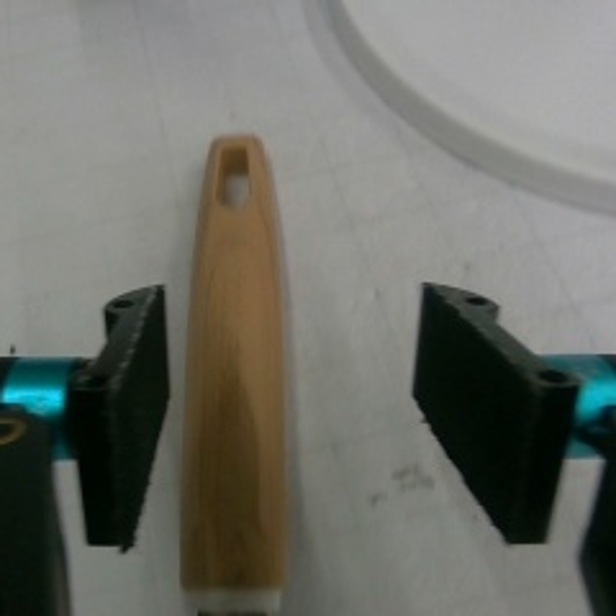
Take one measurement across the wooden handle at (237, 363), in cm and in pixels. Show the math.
Physical size ~ 2.2 cm
Edge pixels: (188, 363), (283, 363)
Size in pixels = 283 - 188 = 95 px
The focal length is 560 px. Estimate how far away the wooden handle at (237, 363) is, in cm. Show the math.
Distance from the camera = focal length * physical size / size in pixels = 560 * 2.2 / 95 = 13.0 cm
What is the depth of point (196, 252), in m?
0.143
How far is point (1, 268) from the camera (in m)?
0.165
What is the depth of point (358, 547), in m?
0.126
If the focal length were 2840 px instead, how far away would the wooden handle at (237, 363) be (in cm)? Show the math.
Distance from the camera = focal length * physical size / size in pixels = 2840 * 2.2 / 95 = 65.8 cm
